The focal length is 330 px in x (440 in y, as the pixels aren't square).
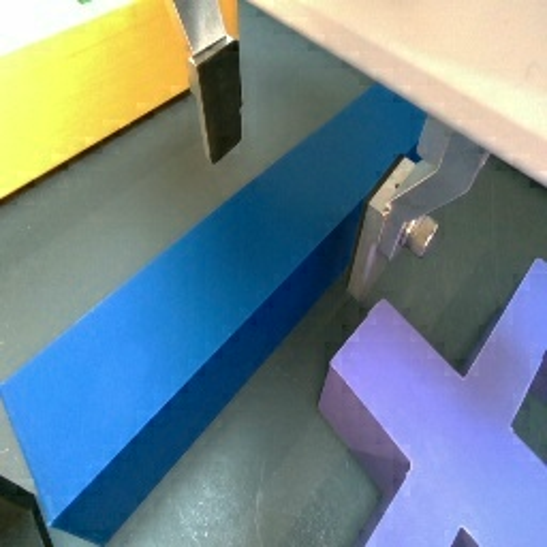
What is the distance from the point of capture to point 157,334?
0.348ft

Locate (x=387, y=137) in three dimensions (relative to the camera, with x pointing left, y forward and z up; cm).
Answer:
(-5.7, 15.9, 4.9)

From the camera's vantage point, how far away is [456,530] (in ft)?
0.293

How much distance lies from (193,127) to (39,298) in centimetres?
11.8

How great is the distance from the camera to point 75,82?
0.178 metres

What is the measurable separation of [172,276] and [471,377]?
0.343ft

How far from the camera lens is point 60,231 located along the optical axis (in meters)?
0.173

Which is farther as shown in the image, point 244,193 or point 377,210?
point 244,193

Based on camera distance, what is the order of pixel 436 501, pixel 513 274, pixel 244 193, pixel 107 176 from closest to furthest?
pixel 436 501 < pixel 244 193 < pixel 513 274 < pixel 107 176

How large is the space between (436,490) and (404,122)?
0.127 metres

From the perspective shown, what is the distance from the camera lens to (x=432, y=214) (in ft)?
0.617

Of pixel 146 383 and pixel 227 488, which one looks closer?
pixel 146 383

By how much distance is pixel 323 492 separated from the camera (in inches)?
4.73

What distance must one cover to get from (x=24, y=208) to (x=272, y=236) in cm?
14.4

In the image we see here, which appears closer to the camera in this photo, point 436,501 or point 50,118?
point 436,501

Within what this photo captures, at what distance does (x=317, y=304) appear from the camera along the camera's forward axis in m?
0.158

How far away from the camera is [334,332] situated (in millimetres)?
151

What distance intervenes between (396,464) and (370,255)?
0.056 meters

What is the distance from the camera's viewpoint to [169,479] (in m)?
0.120

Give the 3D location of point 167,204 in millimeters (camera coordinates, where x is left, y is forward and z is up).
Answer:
(55, 184, 29)

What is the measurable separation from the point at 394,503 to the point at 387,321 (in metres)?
0.045

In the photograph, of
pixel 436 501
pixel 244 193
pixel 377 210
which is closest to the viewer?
pixel 436 501

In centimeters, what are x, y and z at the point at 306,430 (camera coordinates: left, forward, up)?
(-1.5, 13.0, -4.6)
